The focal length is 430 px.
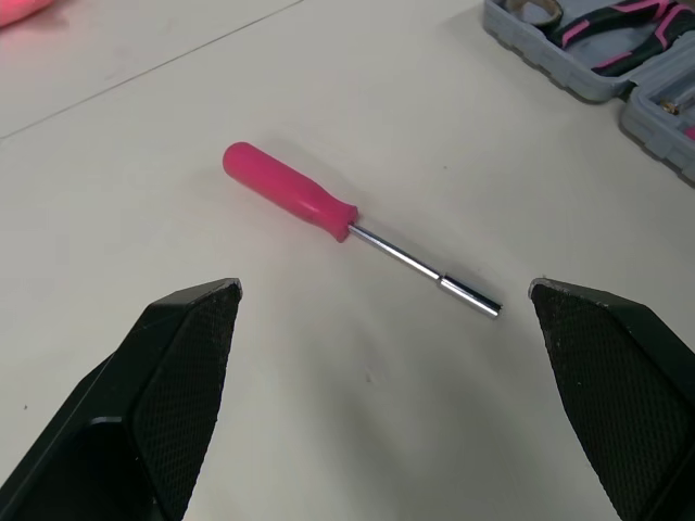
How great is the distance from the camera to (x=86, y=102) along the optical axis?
299 mm

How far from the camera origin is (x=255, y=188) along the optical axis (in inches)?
9.44

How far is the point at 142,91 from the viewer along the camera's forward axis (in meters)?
0.302

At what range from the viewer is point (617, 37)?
284mm

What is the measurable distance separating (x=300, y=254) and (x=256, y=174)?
52mm

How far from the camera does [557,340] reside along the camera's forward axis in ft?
0.295

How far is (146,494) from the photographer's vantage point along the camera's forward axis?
6.0cm

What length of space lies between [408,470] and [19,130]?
322 millimetres

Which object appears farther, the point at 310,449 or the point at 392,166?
the point at 392,166

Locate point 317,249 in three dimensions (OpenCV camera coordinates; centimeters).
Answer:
(-1.6, -0.4, 22.7)

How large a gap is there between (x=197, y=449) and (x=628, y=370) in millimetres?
72

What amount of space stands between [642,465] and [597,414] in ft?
0.039

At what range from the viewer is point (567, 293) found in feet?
0.286

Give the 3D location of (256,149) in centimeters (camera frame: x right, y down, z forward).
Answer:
(-5.2, -6.2, 24.5)

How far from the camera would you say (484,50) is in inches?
11.63

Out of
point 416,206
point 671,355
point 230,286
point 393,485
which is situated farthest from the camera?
point 416,206

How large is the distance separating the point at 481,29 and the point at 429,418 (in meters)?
0.270

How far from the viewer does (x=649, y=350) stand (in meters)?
0.064

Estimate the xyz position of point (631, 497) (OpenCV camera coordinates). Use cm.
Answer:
(4.4, 3.7, 6.6)

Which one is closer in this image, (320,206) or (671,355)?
(671,355)

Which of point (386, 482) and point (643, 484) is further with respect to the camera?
point (386, 482)

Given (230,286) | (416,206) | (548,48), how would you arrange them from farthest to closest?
(548,48)
(416,206)
(230,286)

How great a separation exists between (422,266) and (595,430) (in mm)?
145
